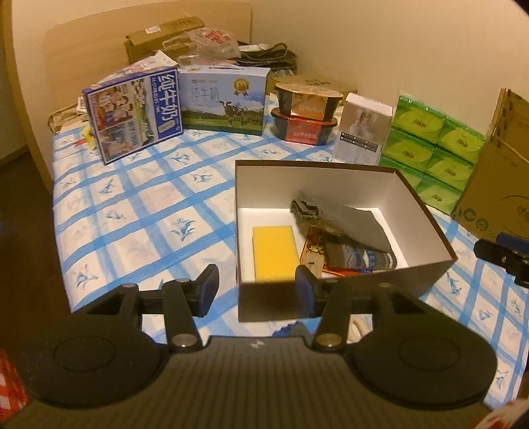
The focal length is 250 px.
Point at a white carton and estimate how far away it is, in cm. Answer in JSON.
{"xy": [362, 128], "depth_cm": 59.6}
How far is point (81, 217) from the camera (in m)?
0.454
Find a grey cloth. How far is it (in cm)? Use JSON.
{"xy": [357, 224], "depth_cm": 43.8}
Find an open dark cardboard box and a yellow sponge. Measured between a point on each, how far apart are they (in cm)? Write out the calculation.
Open dark cardboard box: pixel (344, 171), depth ≈ 46.1 cm
Yellow sponge: pixel (274, 252), depth ≈ 39.0 cm
Gap in the image plane ≈ 20.3 cm
Depth gap = 46.1 − 39.0 = 7.1 cm
Distance = √(gap in the image plane² + depth gap²) = √(20.3² + 7.1²) = 21.5 cm
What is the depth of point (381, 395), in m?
0.037
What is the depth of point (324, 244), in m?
0.426
